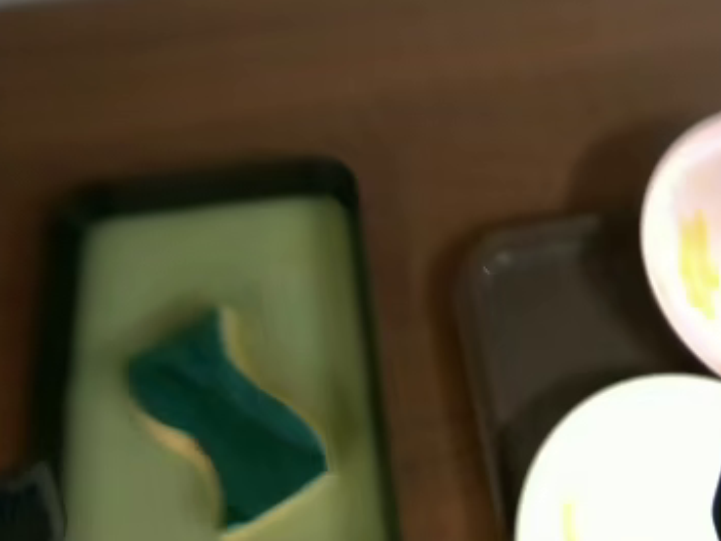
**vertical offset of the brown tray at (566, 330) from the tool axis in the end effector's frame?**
Down by 15.0 cm

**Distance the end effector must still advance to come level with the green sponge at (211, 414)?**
Approximately 21.1 cm

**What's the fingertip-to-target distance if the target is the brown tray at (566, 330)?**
Approximately 32.9 cm

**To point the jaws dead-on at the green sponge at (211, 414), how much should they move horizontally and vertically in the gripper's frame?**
Left by 9.7 cm, then down by 16.3 cm

